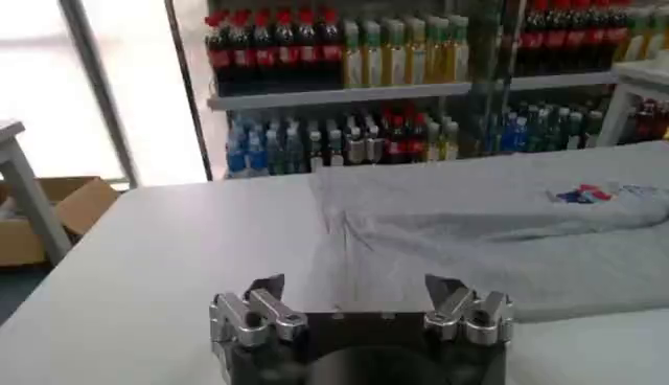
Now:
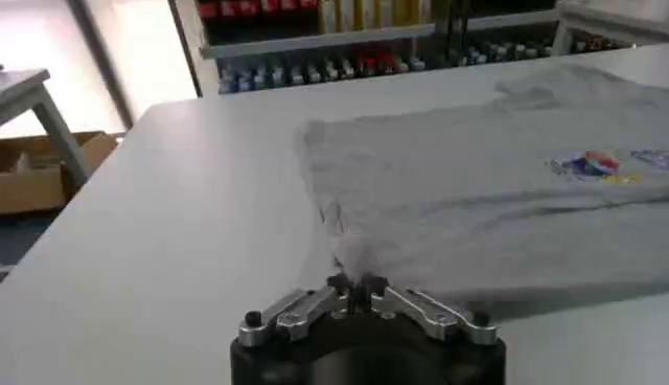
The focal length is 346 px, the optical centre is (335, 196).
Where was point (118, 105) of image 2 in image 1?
[118, 149]
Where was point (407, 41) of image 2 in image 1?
[439, 99]
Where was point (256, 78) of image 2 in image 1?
[268, 133]
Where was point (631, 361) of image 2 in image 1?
out of view
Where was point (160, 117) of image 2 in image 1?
[131, 215]
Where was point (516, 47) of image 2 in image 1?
[560, 110]
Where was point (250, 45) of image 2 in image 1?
[264, 98]
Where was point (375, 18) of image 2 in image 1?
[406, 73]
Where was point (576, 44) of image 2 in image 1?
[630, 109]
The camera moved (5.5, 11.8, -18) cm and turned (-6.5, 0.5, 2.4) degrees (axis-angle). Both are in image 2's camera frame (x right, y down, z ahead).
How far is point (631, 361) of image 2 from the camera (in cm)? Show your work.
Same point in image 1: out of view, so can't triangulate
Depth by eye ~ 20.2 cm
